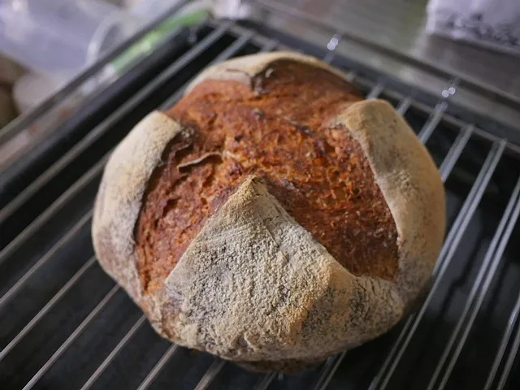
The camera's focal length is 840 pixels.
Estimate the camera's range to the round bread loaf at (270, 215). Tell me briefly.
Answer: The distance from the camera to the round bread loaf at (270, 215) is 48.2 cm.
The round bread loaf at (270, 215) — how wide is it in reality? Tell me briefly.
Answer: The width of the round bread loaf at (270, 215) is 21.0 cm.
